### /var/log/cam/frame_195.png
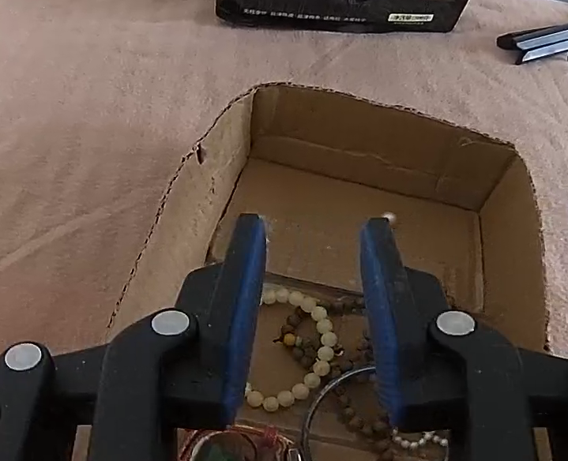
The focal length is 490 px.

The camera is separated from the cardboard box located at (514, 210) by 247 millimetres.
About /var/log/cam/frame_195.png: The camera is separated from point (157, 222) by 204 millimetres.
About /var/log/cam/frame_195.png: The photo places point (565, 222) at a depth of 299 millimetres.
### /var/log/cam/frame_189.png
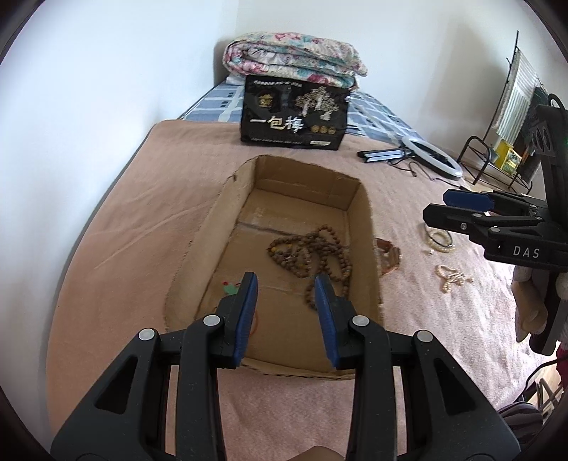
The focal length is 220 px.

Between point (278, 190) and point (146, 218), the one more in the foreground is point (146, 218).
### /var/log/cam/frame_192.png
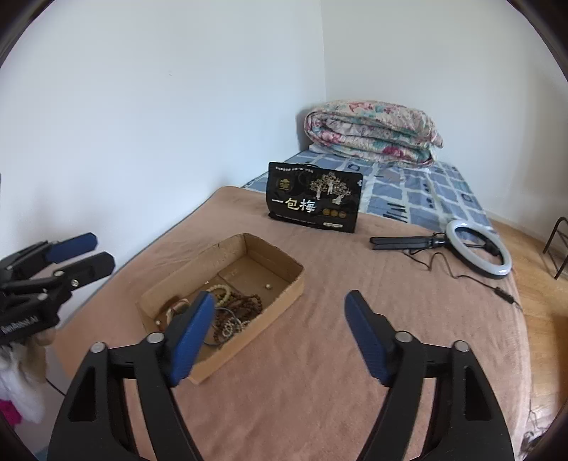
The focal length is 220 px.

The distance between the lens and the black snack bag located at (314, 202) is 518 millimetres.
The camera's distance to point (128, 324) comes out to 321 millimetres.
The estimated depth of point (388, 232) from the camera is 510 millimetres.
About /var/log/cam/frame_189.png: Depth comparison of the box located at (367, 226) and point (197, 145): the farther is point (197, 145).
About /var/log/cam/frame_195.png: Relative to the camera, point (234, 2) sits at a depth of 374 millimetres.
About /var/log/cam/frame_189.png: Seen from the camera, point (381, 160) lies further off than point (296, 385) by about 320 millimetres.
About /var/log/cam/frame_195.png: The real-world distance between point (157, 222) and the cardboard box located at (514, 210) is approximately 184 millimetres.
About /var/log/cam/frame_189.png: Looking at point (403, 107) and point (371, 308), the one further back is point (403, 107).
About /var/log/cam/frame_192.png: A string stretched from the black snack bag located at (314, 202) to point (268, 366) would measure 376 millimetres.
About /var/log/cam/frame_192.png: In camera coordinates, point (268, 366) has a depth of 274 millimetres.
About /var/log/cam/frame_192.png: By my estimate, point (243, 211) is 624 millimetres from the camera.
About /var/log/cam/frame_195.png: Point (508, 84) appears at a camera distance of 386 millimetres.
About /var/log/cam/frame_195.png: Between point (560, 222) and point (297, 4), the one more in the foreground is point (560, 222).
